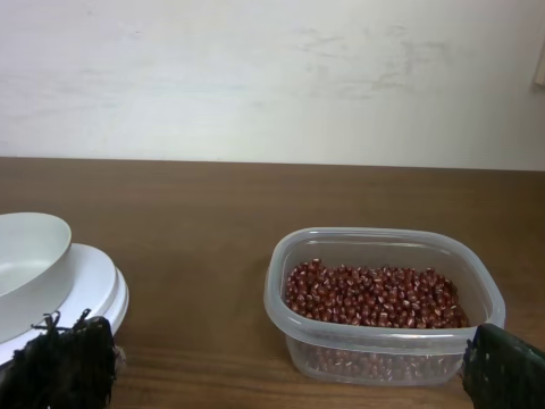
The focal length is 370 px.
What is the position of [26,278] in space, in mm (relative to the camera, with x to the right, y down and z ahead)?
(-204, 62, 319)

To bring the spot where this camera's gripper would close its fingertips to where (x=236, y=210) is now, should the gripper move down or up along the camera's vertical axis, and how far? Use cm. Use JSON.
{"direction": "up", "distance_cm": 2.7}

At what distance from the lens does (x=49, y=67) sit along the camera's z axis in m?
0.59

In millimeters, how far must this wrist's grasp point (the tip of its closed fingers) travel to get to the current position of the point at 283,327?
141

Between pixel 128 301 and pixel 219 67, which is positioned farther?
pixel 219 67

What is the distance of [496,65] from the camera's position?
1.680 feet

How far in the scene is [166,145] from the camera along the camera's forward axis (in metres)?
0.63

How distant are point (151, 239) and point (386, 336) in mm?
308

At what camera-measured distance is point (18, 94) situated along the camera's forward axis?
61.7cm

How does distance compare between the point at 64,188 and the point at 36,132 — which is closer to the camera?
the point at 64,188

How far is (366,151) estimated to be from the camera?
59.8 cm

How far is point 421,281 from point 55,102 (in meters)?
0.62

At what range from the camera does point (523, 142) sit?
56.0cm

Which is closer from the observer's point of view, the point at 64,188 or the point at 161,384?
the point at 161,384

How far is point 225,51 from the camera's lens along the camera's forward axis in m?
0.55

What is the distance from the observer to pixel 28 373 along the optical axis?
0.07 metres

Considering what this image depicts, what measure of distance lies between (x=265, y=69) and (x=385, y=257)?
365 millimetres

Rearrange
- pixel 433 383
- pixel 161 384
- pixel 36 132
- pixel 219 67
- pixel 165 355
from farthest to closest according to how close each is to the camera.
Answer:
pixel 36 132, pixel 219 67, pixel 165 355, pixel 161 384, pixel 433 383

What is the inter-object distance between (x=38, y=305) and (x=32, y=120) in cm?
48.7

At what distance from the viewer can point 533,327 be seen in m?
0.30

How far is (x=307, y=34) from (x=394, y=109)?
0.17 metres

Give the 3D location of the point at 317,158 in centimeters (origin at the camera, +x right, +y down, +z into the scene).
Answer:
(7.6, -7.7, 61.3)

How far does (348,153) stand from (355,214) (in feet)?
0.53

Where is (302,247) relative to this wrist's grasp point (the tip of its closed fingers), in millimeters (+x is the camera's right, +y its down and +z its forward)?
(19, 0, 210)

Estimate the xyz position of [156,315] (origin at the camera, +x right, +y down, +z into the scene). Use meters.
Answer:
(-0.103, 0.098, 0.334)

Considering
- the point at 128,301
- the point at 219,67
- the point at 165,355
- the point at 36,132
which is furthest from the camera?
the point at 36,132

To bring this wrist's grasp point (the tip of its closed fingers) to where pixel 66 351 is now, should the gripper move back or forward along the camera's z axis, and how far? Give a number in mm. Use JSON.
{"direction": "back", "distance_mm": 17}
